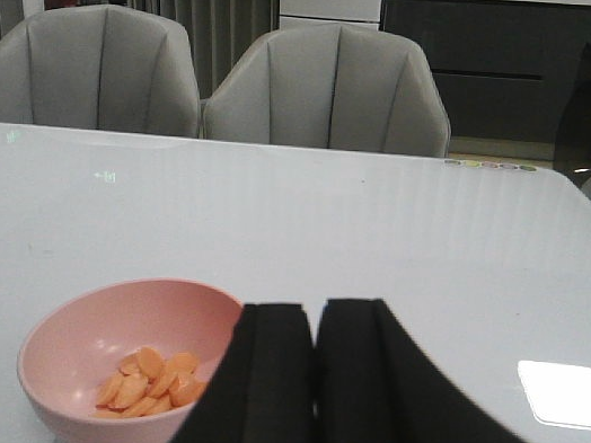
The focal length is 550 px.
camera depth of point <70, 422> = 0.28m
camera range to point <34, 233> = 0.58m
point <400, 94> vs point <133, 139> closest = point <133, 139>
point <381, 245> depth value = 0.59m
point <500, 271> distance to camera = 0.55m
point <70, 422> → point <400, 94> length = 0.93m
